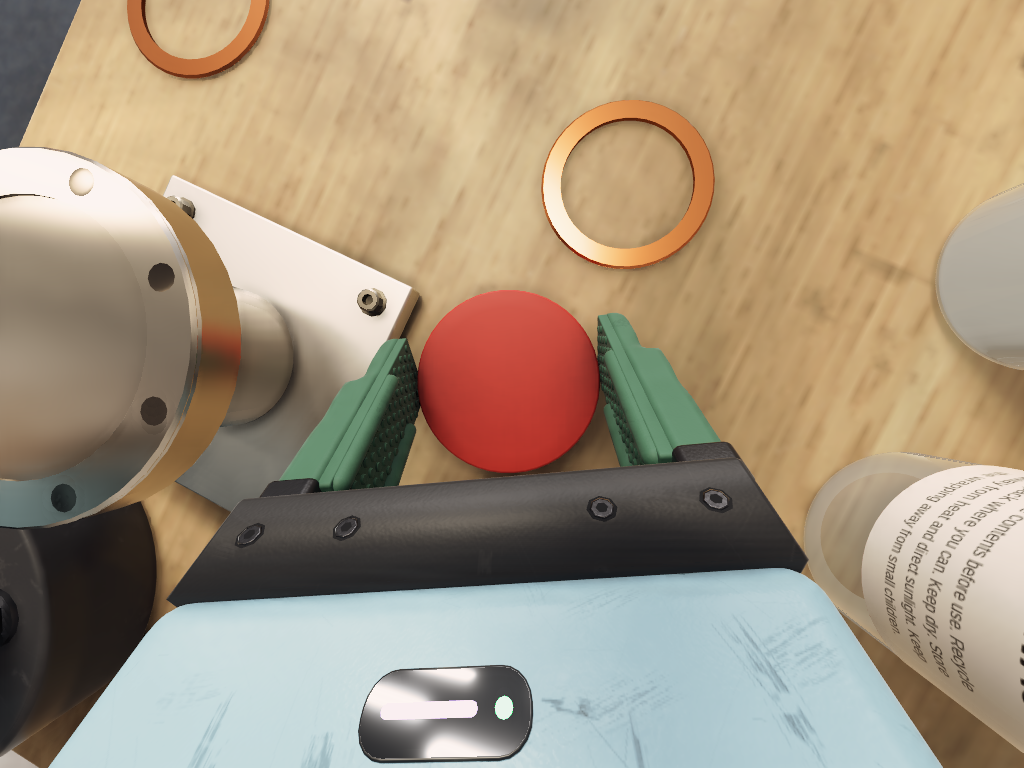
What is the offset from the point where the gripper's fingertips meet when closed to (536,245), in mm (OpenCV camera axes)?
(15, -58, 31)

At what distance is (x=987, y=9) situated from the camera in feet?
0.551

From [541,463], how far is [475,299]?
71 mm

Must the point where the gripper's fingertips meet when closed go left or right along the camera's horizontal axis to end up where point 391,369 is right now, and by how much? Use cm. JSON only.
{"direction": "left", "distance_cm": 3.9}

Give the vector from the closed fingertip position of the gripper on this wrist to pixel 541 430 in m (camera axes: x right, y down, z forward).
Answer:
(0.015, 0.030, -0.006)

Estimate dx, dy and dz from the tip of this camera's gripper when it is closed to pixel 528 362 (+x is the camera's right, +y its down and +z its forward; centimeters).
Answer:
(0.9, 0.3, -0.6)

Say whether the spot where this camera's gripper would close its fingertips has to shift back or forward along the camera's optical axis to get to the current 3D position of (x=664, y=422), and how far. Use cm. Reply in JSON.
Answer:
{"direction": "back", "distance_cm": 6.6}

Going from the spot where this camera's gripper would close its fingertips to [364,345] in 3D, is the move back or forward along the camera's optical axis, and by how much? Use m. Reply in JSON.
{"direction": "forward", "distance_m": 0.026}

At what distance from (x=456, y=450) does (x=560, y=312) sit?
6.9 cm

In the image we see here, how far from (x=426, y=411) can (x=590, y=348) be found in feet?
0.231

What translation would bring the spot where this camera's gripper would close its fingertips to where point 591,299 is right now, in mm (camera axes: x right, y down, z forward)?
(42, -30, 29)

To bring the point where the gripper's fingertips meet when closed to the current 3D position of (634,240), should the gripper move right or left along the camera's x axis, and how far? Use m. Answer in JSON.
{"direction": "right", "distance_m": 0.062}

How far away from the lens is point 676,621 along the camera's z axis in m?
0.045

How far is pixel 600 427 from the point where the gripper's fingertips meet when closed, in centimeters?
6.3

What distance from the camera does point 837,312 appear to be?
0.173 metres

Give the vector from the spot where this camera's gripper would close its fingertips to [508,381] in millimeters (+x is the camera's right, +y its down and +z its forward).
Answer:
(1, 10, -5)

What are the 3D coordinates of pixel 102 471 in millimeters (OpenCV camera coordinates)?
(-118, 25, 107)

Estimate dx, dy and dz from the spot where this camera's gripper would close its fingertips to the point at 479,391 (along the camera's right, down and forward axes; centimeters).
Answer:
(-1.0, 1.4, -0.4)

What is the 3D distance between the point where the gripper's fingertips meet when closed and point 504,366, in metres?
0.006

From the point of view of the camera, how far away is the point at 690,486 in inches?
2.40
